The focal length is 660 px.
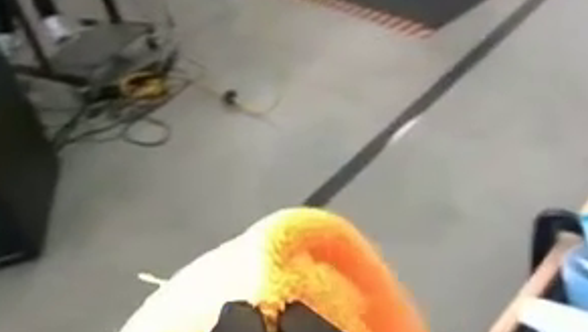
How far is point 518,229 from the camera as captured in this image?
199.9cm

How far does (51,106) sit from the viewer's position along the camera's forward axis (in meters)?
3.134

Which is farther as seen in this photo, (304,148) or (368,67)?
(368,67)

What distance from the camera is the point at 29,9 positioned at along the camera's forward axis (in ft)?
10.940

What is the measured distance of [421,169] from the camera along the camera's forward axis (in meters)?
2.304

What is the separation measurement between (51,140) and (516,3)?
214.0cm

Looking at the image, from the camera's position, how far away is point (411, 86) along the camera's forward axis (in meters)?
2.715

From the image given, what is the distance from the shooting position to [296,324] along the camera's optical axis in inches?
3.67

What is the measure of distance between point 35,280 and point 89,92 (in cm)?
122.3

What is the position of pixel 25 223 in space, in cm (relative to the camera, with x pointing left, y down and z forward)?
(98.2, 20.8, 228.1)

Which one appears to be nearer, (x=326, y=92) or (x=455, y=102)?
(x=455, y=102)

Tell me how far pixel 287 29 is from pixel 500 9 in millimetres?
968

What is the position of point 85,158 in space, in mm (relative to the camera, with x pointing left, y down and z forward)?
(920, -32, 2809)

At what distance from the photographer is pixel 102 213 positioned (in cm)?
248.2

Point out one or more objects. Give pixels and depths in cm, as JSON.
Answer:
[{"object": "orange towel", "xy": [269, 294], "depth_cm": 10.5}]

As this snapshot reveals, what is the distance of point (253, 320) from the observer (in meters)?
0.094

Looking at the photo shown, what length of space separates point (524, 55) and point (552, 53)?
0.099m

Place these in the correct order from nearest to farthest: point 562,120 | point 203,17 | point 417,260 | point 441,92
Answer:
point 417,260
point 562,120
point 441,92
point 203,17
